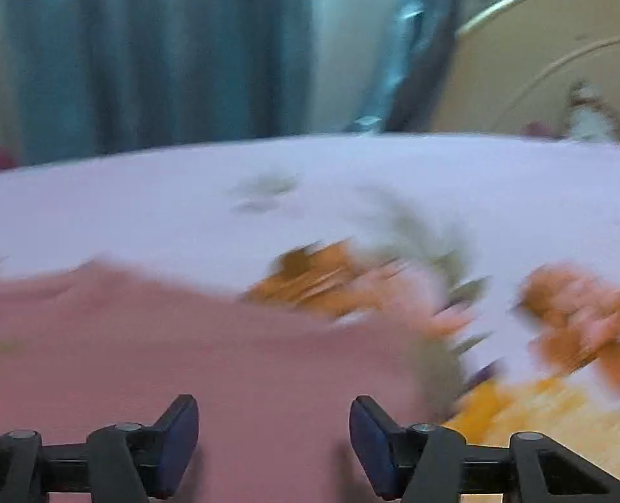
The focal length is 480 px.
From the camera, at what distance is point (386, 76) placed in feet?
3.915

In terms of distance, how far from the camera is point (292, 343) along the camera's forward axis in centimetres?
24.0

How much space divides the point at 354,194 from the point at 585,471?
307mm

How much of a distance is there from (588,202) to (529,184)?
58 millimetres

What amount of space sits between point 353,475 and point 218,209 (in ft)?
0.748

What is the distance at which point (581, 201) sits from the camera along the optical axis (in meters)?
0.382

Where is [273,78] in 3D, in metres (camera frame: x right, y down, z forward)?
(-0.087, -0.438, 1.151)

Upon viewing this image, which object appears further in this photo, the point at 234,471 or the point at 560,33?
the point at 560,33

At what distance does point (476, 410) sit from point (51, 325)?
0.763 ft

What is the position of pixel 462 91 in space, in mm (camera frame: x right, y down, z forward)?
(421, -444, 1222)

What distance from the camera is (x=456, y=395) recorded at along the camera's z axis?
0.218 meters

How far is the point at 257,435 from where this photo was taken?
0.191 metres

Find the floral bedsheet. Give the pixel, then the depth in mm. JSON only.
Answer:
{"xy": [146, 206], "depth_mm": 357}

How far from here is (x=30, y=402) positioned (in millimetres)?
196

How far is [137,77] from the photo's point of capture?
3.764ft

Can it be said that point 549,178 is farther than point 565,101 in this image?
No

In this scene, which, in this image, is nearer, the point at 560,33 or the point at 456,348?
the point at 456,348

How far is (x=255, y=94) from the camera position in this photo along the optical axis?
1.171 metres
